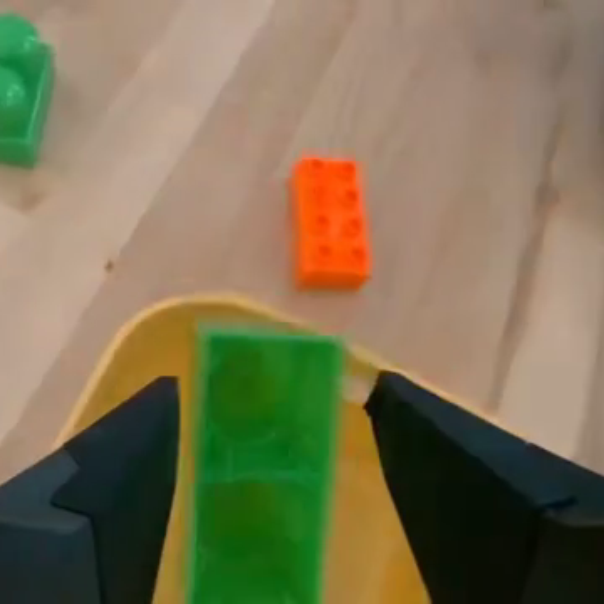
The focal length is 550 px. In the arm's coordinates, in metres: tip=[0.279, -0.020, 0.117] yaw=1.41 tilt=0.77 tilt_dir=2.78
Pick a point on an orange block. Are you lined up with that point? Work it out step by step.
Orange block: pixel (328, 192)
Where the gripper would land if lowered straight down: (196, 472)
Gap right in the image ≈ 0.059 m
Gap up in the image ≈ 0.130 m
Image right, in the arm's axes = (cos(yaw), sin(yaw)) = (cos(1.41), sin(1.41)) = (0.160, 0.987)
Image up, in the arm's axes = (-sin(yaw), cos(yaw)) = (-0.987, 0.160)
Move = gap right · image right + gap up · image up = 0.059 · (0.160, 0.987) + 0.130 · (-0.987, 0.160) = (-0.119, 0.079) m
Goal = tip + move = (0.279, -0.020) + (-0.119, 0.079) = (0.160, 0.059) m
Distance to move = √((-0.119)² + 0.079²) = 0.143 m
Lined up (within 0.02 m)? 0.143 ≥ 0.02, so no
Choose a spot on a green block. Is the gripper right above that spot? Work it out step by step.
Green block: pixel (7, 91)
Where the gripper would land if lowered straight down: (196, 472)
Gap right in the image ≈ -0.091 m
Gap up in the image ≈ 0.157 m
Image right, in the arm's axes = (cos(yaw), sin(yaw)) = (cos(1.41), sin(1.41)) = (0.160, 0.987)
Image up, in the arm's axes = (-sin(yaw), cos(yaw)) = (-0.987, 0.160)
Move = gap right · image right + gap up · image up = -0.091 · (0.160, 0.987) + 0.157 · (-0.987, 0.160) = (-0.170, -0.065) m
Goal = tip + move = (0.279, -0.020) + (-0.170, -0.065) = (0.109, -0.085) m
Distance to move = √((-0.170)² + (-0.065)²) = 0.182 m
Lined up (within 0.02 m)? 0.182 ≥ 0.02, so no
